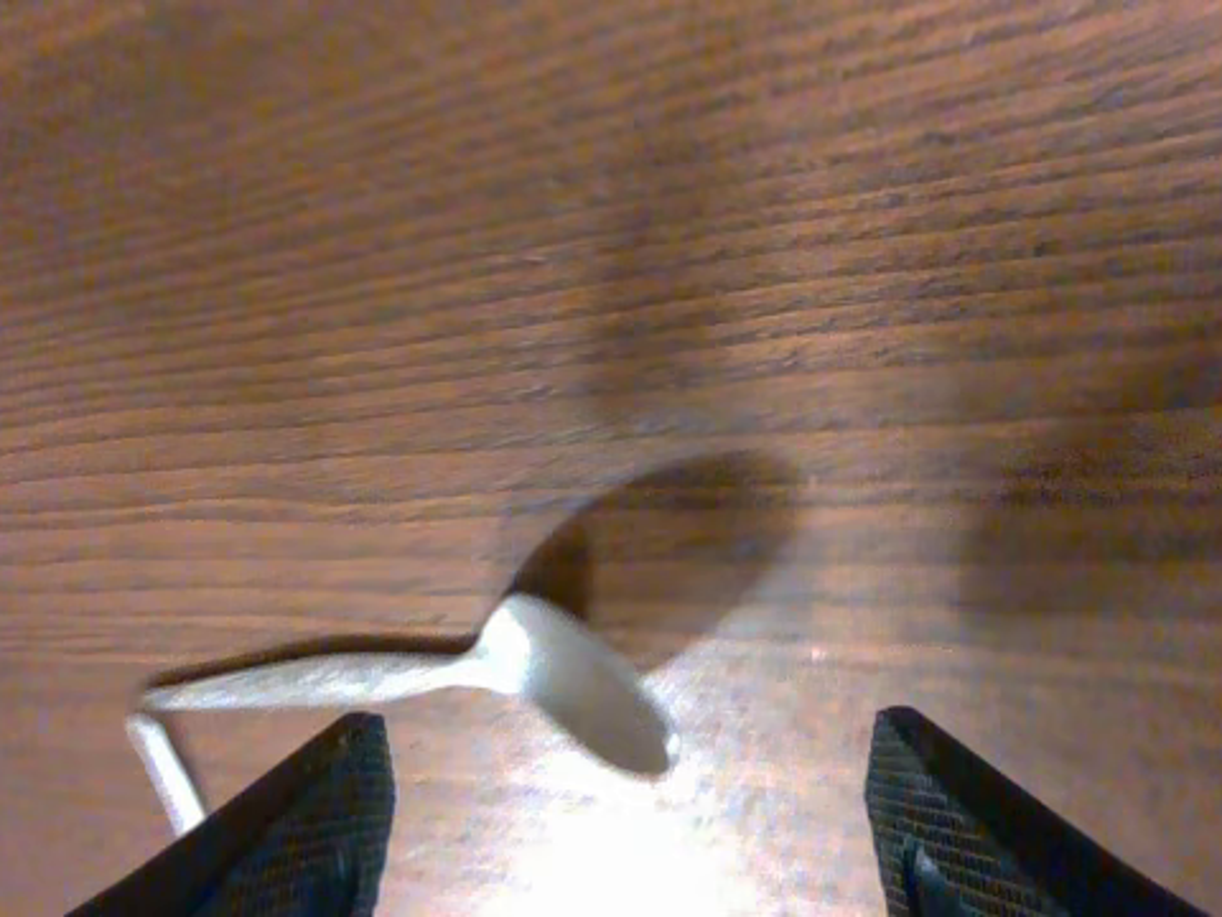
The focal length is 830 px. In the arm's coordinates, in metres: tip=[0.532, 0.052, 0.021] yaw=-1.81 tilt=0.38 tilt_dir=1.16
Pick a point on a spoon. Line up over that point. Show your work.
Spoon: pixel (540, 661)
Going straight down, the gripper lands at: (698, 632)
Gap right in the picture: about -0.026 m
Gap up in the picture: about -0.012 m
Picture right, in the arm's axes = (cos(yaw), sin(yaw)) = (cos(-1.81), sin(-1.81)) = (-0.237, -0.972)
Picture up, in the arm's axes = (-sin(yaw), cos(yaw)) = (0.972, -0.237)
Move = gap right * picture right + gap up * picture up = -0.026 * (-0.237, -0.972) + (-0.012) * (0.972, -0.237) = (-0.006, 0.028) m
Target = tip + move = (0.532, 0.052) + (-0.006, 0.028) = (0.526, 0.080) m
Distance to move = sqrt((-0.006)^2 + 0.028^2) = 0.029 m
Lined up before moving (within 0.02 m)? 0.029 >= 0.02, so no
